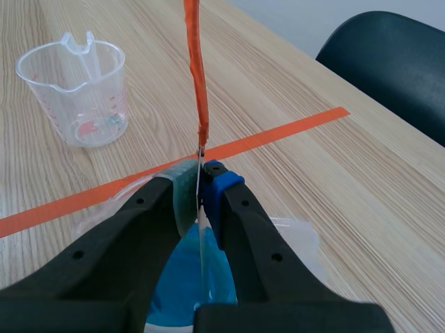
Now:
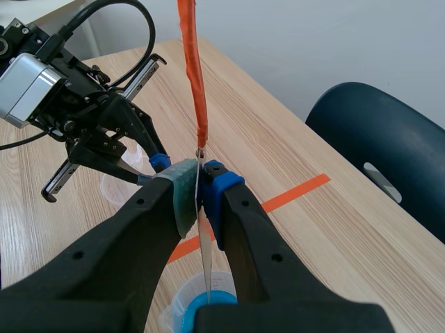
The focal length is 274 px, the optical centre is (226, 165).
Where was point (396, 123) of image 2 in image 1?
[432, 54]
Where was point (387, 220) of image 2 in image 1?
[430, 161]
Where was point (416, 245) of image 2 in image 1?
out of view
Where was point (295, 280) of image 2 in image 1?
on the gripper
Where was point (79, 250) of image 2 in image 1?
on the gripper
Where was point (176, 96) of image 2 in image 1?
[156, 22]
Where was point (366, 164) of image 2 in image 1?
hidden
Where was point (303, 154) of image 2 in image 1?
[314, 86]
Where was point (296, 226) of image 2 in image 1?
[309, 160]
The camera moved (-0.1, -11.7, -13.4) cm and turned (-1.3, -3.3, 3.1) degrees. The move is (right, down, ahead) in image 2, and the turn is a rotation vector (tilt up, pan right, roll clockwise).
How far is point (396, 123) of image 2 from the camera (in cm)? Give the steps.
In image 1: (432, 54)
Lens distortion: small
Corrected for the turn = (432, 54) rotated by (1.3, 3.3, -3.1) degrees = (453, 29)
Parallax in y = 29 - 123 = -94 px
Pixels from centre = 29 - 165 = -136 px
Depth = (focal length * move down - pixels from centre * move ahead) / parallax = (274 * (-11.7) - (-136) * (-13.4)) / (-94) = (-3205.8 - 1822.4) / (-94) = -5028.2 / (-94) = 53.5 cm
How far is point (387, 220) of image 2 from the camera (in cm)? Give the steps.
In image 1: (430, 161)
Lens distortion: small
Corrected for the turn = (430, 161) rotated by (1.3, 3.3, -3.1) degrees = (455, 142)
Parallax in y = 142 - 220 = -78 px
Pixels from centre = 142 - 165 = -23 px
Depth = (focal length * move down - pixels from centre * move ahead) / parallax = (274 * (-11.7) - (-23) * (-13.4)) / (-78) = (-3205.8 - 308.2) / (-78) = -3514 / (-78) = 45.1 cm
